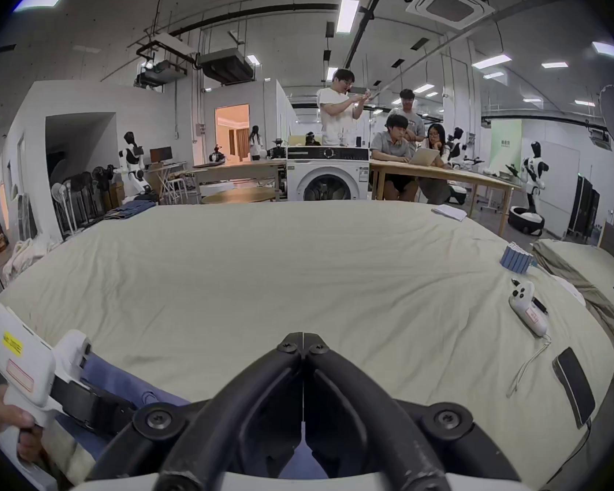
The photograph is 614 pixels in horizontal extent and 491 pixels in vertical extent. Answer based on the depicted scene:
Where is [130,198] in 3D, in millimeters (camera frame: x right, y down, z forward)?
(-3100, -812, 2733)

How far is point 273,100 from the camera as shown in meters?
5.063

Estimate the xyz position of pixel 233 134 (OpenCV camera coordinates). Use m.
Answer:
(-2.238, -3.407, 5.556)

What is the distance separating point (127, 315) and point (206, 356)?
197 mm

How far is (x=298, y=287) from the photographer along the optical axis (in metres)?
0.375

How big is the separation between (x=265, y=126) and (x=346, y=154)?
5.199 metres

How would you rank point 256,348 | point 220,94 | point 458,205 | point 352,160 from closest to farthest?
point 256,348 → point 352,160 → point 458,205 → point 220,94

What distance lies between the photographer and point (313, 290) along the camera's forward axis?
36.6 centimetres

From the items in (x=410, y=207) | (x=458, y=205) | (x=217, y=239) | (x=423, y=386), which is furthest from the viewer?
(x=458, y=205)

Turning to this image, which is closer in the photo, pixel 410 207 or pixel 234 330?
pixel 234 330

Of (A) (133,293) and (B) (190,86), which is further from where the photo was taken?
(B) (190,86)

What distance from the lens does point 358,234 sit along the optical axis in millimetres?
591

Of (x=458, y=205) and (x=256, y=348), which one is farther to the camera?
(x=458, y=205)

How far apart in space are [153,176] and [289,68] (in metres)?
6.703

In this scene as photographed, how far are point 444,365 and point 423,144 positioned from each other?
8.017 feet

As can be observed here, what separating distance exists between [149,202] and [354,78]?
2150 millimetres

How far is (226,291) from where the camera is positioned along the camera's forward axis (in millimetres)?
359

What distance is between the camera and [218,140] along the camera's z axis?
5.524 m

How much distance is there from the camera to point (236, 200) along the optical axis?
5.443 ft

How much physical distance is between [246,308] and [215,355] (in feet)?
0.325

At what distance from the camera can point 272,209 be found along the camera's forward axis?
841 mm

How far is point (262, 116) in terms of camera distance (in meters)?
5.257

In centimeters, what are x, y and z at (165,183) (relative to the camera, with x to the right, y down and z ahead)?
(-312.4, -136.3, 377.4)
